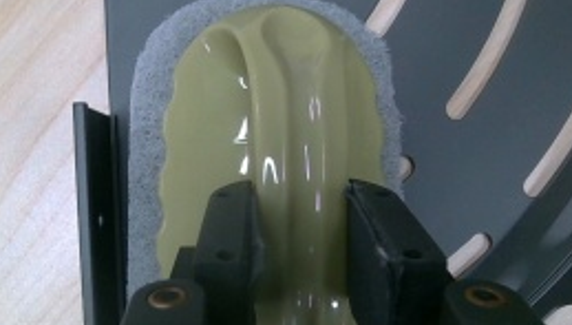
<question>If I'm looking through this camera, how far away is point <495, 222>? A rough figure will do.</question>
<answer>0.18 meters</answer>
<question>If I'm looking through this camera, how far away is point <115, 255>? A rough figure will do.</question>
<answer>0.15 meters</answer>
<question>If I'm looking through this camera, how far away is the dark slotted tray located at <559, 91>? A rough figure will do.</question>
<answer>0.18 meters</answer>
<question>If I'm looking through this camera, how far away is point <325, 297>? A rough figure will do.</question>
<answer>0.10 meters</answer>
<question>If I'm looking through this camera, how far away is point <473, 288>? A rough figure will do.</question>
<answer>0.08 meters</answer>
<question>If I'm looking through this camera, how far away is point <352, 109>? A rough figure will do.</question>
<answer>0.12 meters</answer>
